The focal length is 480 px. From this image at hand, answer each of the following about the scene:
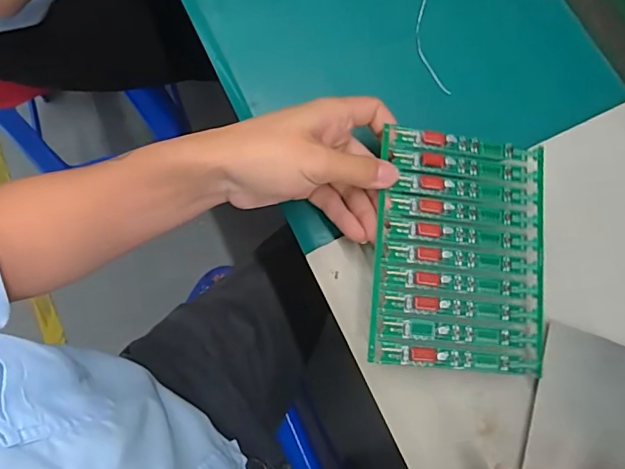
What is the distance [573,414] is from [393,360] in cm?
14.0

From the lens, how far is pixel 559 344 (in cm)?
34.8

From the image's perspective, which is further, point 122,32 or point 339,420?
point 339,420

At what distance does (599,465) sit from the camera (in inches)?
12.90

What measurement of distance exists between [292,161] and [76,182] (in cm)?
15.7

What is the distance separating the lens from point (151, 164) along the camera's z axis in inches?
12.53

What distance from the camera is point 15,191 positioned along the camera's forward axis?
1.146ft

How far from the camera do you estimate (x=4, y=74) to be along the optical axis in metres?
0.701

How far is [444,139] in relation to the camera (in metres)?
0.346

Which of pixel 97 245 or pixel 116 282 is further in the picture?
pixel 116 282

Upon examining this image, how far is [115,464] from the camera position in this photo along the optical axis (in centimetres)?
31.8

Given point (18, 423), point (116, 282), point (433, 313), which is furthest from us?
point (116, 282)

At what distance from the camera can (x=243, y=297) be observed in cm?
59.0

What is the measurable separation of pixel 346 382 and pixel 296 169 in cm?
74.5

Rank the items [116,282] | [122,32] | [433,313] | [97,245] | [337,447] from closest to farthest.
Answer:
[433,313] → [97,245] → [122,32] → [337,447] → [116,282]

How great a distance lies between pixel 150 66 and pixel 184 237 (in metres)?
0.495

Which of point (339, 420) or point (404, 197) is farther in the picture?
point (339, 420)

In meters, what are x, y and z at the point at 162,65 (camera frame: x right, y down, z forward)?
(-0.218, -0.245, 0.702)

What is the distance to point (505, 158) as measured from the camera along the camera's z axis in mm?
352

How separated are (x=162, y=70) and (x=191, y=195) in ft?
1.491

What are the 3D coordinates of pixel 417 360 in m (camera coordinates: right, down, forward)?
(0.069, 0.082, 0.315)

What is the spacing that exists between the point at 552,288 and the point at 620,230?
0.233ft

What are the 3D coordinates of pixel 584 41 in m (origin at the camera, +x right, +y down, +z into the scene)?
(0.231, -0.164, 0.410)
